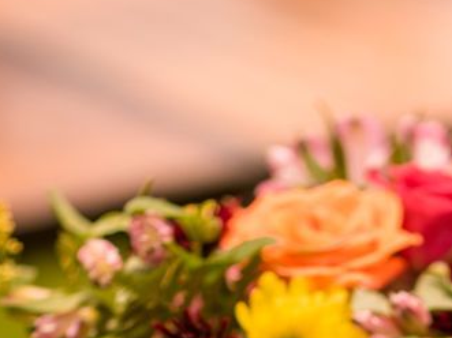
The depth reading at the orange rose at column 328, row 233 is 82.7 centimetres.
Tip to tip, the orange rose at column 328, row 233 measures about 7.5 centimetres.
